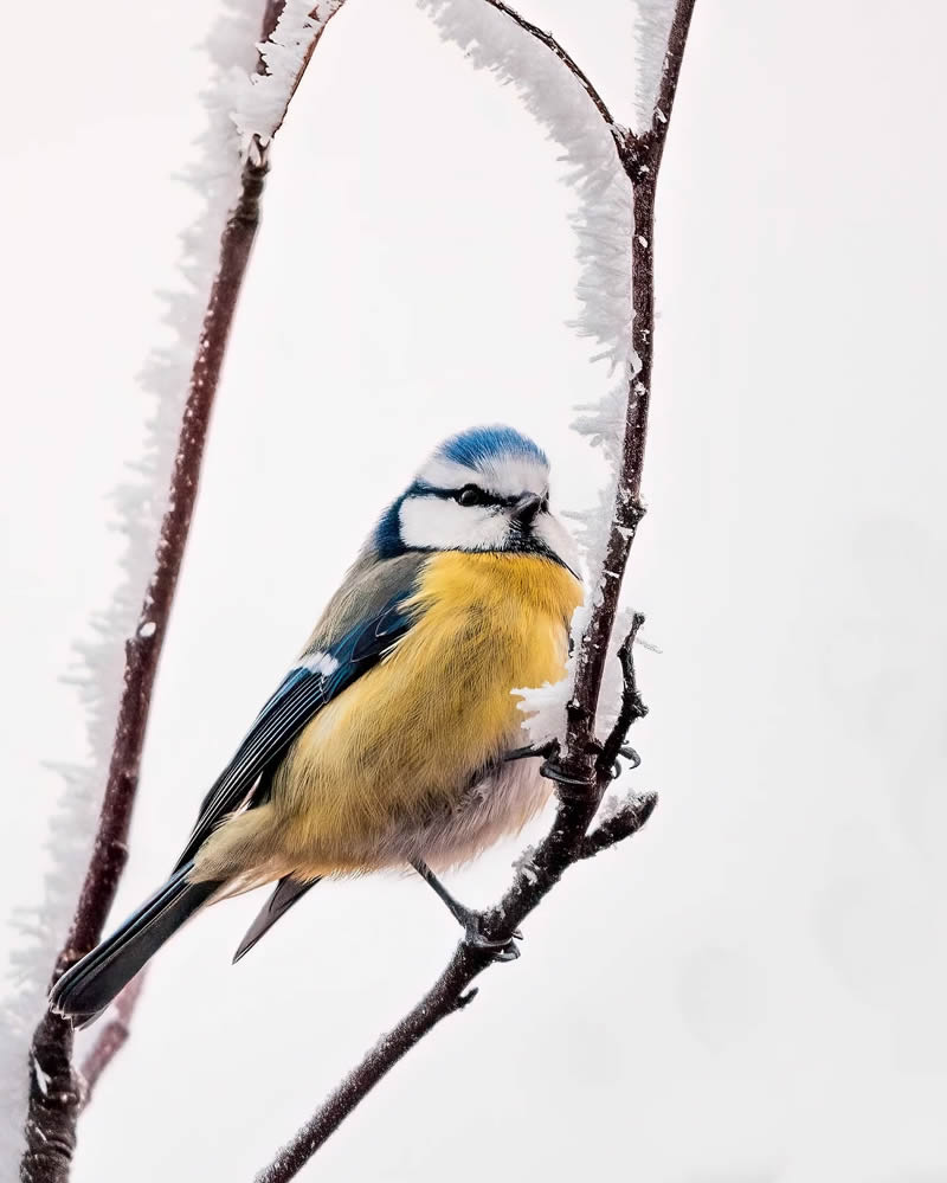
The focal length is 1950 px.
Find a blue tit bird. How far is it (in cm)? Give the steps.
Pixel: (387, 711)
Edge pixels: (89, 1018), (548, 469)
Apparent size = √((548 − 89)² + (1018 − 469)²) = 716 px
Real size ≈ 10.9 cm
Depth = focal length × real size / apparent size = 1950 × 10.9 / 716 = 29.7 cm
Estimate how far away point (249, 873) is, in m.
0.302
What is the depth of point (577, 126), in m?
0.208
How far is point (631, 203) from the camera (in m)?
0.206
